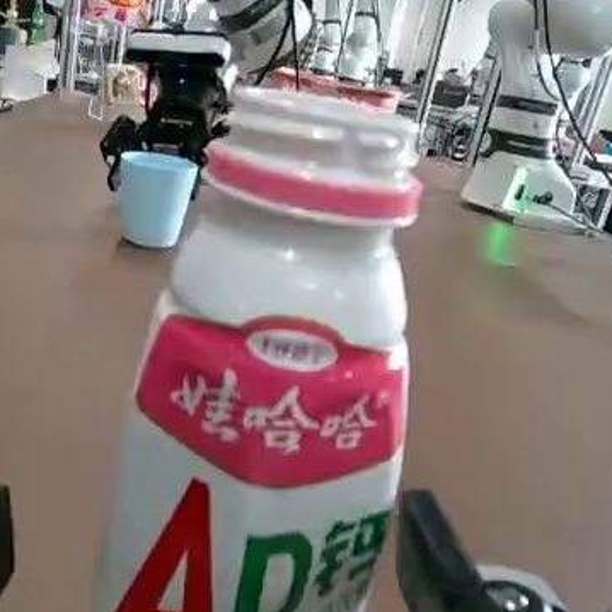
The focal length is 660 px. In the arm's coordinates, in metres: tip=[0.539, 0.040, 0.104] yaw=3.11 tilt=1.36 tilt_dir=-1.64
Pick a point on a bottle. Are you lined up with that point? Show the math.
Bottle: at (277, 442)
Spot straight below the gripper: below the picture
Gap right in the picture: about 0.008 m
Gap up in the picture: about -0.031 m (measured parallel to the ground, though from here the point appears above the landing spot)
Picture right, in the arm's axes = (cos(yaw), sin(yaw)) = (cos(3.11), sin(3.11)) = (-1.000, 0.032)
Picture up, in the arm's axes = (-sin(yaw), cos(yaw)) = (-0.032, -1.000)
Move = gap right * picture right + gap up * picture up = 0.008 * (-1.000, 0.032) + (-0.031) * (-0.032, -1.000) = (-0.007, 0.031) m
Goal = tip + move = (0.539, 0.040) + (-0.007, 0.031) = (0.532, 0.071) m
Length of the move = sqrt((-0.007)^2 + 0.031^2) = 0.032 m
Lined up (within 0.02 m)? 0.032 >= 0.02, so no
